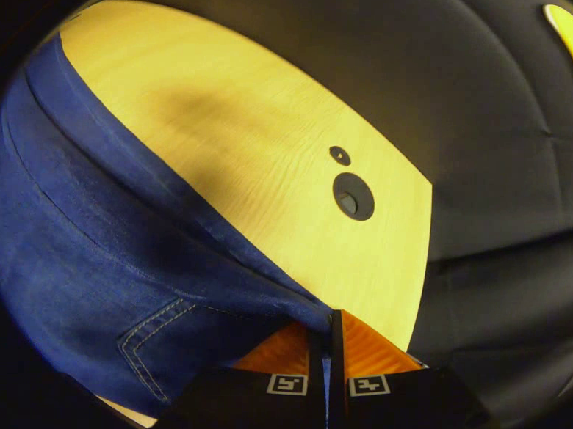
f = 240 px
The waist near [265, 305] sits 4.7 inches from the camera.
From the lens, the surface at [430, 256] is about 16.6 inches away.
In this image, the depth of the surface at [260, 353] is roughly 3.6 inches.
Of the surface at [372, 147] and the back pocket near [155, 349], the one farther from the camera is the surface at [372, 147].
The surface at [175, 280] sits 4.3 inches from the camera.
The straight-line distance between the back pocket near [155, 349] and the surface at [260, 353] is 2.4 inches.
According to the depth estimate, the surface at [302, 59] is 8.3 inches from the camera.
